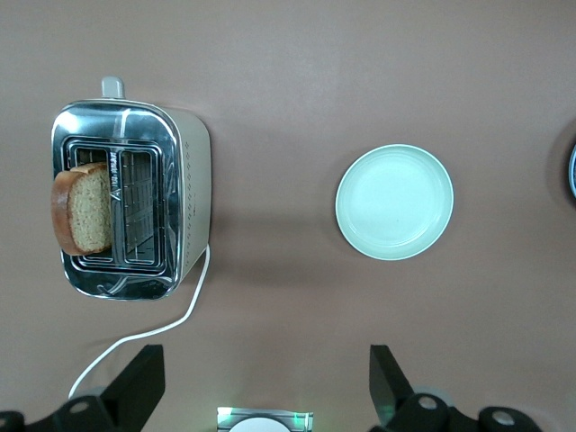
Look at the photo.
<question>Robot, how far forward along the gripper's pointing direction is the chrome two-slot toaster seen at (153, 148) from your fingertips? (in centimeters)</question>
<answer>25 cm</answer>
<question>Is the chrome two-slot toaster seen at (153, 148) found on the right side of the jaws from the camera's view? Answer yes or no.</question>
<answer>no</answer>
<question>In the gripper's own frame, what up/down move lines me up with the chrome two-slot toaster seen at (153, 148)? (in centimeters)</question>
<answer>up: 12 cm</answer>
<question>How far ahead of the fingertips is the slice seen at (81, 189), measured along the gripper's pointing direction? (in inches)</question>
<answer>9 in</answer>
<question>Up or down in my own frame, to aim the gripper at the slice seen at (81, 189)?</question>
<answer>up</answer>
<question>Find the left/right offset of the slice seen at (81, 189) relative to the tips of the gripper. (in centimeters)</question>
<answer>left: 23 cm</answer>
